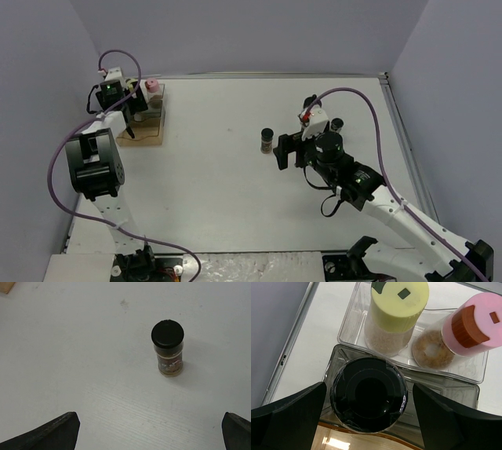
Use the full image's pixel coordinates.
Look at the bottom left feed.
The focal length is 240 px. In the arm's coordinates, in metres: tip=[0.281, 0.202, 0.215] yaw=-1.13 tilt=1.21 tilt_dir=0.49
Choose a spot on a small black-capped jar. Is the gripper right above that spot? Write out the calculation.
Small black-capped jar: at (166, 348)
Spot straight below the gripper: (168, 448)
Error right in the picture ≈ 0.007 m
Error up in the picture ≈ 0.111 m
Picture right, in the arm's axes = (cos(yaw), sin(yaw)) = (cos(-1.13), sin(-1.13)) = (0.427, -0.904)
Picture up, in the arm's axes = (-sin(yaw), cos(yaw)) = (0.904, 0.427)
Move = error right · picture right + error up · picture up = 0.007 · (0.427, -0.904) + 0.111 · (0.904, 0.427) = (0.103, 0.041) m
Target = tip + move = (0.281, 0.202) + (0.103, 0.041) = (0.384, 0.243) m
Distance to move = √(0.103² + 0.041²) = 0.111 m
Lined up (within 0.02 m)? 0.111 ≥ 0.02, so no
